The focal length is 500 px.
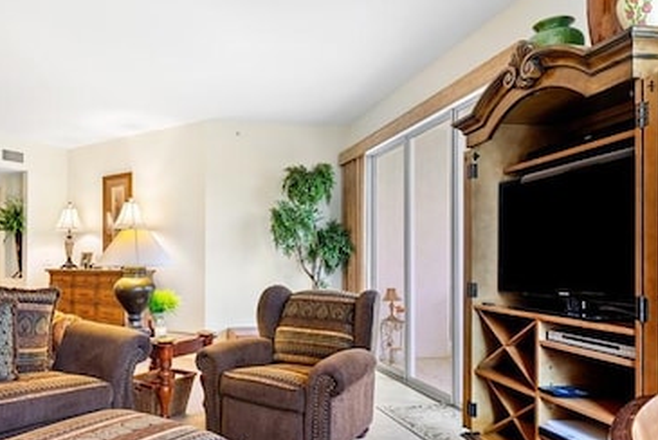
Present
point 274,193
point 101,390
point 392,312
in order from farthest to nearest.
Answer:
point 274,193 > point 392,312 > point 101,390

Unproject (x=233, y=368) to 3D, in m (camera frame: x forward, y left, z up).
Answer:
(2.88, 0.58, -0.89)

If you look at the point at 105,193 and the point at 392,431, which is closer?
the point at 392,431

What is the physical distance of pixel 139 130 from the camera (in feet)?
20.5

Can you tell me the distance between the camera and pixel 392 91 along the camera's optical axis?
16.8 feet

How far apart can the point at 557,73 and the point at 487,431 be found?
1587mm

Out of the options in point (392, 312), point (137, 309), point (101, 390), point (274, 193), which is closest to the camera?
point (101, 390)

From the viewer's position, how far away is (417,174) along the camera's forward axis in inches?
195

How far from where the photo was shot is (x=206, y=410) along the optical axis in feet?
9.26

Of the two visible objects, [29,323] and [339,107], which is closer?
[29,323]

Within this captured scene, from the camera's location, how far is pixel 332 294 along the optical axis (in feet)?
10.8

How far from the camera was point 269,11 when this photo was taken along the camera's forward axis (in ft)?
11.3

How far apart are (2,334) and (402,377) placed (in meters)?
3.46

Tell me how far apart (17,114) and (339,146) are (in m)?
3.81

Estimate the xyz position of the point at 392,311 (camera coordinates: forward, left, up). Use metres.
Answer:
(5.05, -0.59, -0.91)

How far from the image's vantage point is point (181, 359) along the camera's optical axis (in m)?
4.78

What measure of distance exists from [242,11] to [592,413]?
2.98m

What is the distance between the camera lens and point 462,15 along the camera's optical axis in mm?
3635

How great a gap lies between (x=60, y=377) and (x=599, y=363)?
259 cm

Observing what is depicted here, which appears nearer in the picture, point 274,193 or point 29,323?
point 29,323

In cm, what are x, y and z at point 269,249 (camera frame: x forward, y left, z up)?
(597, 74, -37)

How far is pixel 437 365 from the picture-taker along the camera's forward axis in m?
4.89

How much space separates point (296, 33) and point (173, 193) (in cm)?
298
